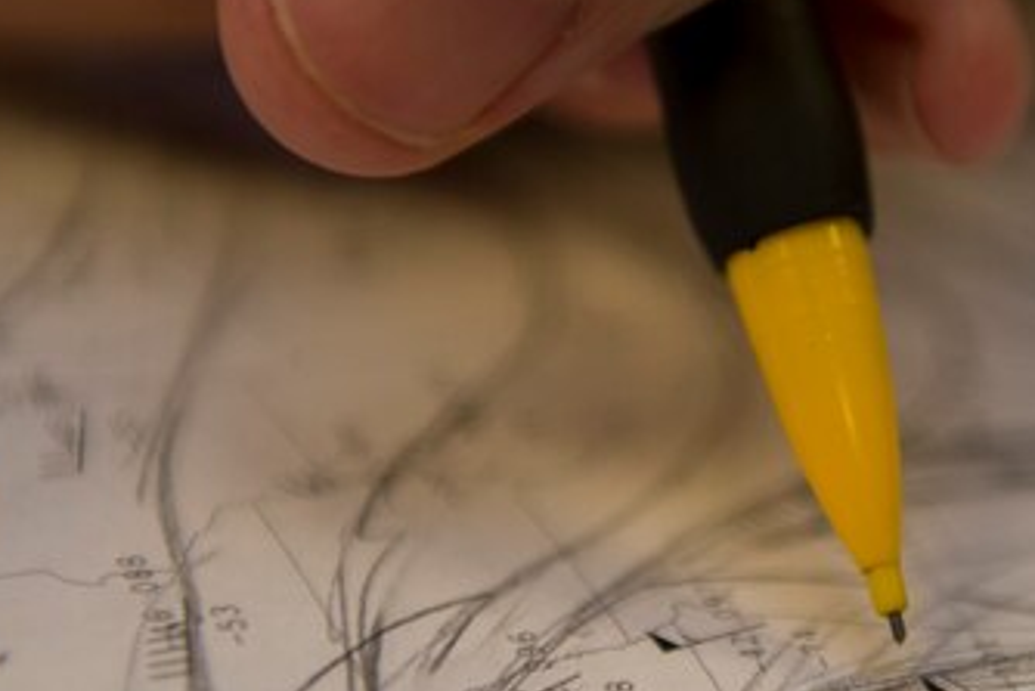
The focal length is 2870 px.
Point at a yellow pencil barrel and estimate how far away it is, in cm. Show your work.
Location: (832, 385)
Endpoints: (788, 230), (894, 618)
Size in pixels = √((894 - 788)² + (618 - 230)²) = 402 px
Physical size ≈ 1.8 cm
Distance from the camera = focal length × physical size / size in pixels = 2870 × 1.8 / 402 = 12.9 cm
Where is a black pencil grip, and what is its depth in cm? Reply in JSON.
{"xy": [760, 116], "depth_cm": 13.5}
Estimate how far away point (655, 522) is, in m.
0.14
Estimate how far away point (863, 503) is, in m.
0.13
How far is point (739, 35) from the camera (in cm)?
13.7
